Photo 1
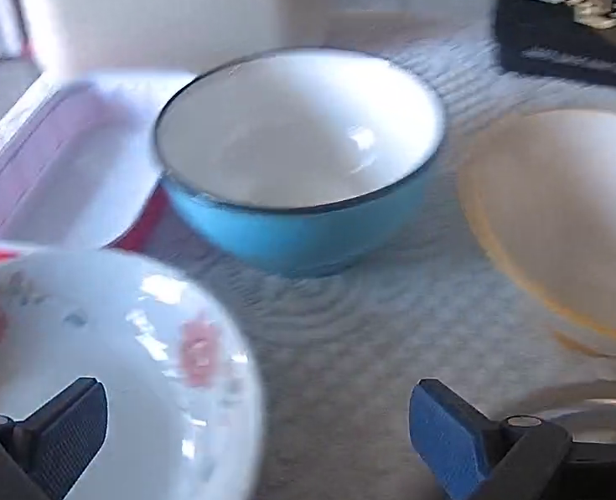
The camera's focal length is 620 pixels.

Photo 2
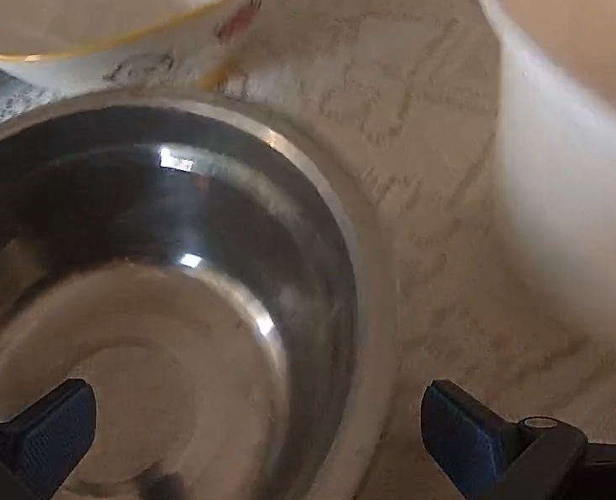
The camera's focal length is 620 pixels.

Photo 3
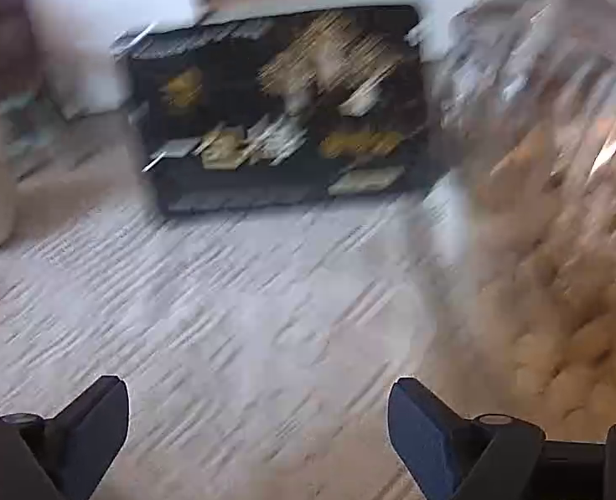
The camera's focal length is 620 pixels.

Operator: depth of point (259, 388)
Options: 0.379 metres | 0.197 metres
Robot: 0.379 metres
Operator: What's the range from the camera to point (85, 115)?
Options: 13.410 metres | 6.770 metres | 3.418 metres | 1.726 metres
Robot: 1.726 metres
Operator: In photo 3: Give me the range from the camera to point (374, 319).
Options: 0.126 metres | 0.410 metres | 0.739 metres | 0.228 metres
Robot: 0.410 metres
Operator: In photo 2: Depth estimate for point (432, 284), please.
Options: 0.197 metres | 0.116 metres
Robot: 0.197 metres
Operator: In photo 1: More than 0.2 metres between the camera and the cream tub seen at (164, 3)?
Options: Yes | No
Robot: Yes
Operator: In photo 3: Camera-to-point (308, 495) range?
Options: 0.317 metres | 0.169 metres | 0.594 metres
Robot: 0.317 metres
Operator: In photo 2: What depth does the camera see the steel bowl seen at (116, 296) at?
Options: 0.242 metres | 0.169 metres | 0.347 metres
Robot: 0.169 metres
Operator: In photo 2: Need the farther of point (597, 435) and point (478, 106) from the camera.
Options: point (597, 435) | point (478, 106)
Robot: point (478, 106)
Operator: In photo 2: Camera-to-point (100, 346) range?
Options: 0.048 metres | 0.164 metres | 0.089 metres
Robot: 0.164 metres
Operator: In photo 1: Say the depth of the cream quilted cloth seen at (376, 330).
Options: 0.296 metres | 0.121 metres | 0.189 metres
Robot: 0.296 metres
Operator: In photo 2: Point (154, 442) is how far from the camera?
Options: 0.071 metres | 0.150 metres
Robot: 0.150 metres
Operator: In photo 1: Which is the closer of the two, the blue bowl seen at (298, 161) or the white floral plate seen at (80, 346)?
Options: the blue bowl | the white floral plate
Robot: the white floral plate
